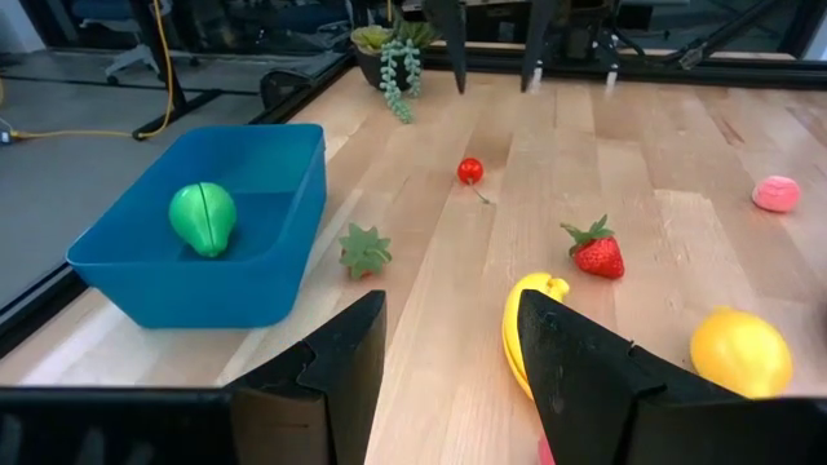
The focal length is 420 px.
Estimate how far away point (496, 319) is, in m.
0.277
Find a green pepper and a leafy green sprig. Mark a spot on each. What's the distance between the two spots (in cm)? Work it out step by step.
Green pepper: at (202, 215), depth ~ 31.7 cm
Leafy green sprig: at (394, 58), depth ~ 56.4 cm
Gap in the image plane ~ 26.1 cm
Depth gap = 56.4 - 31.7 = 24.7 cm
Distance = sqrt(gap in the image plane**2 + depth gap**2) = sqrt(26.1**2 + 24.7**2) = 35.9 cm
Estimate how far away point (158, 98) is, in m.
2.904
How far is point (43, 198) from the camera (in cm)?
195.3
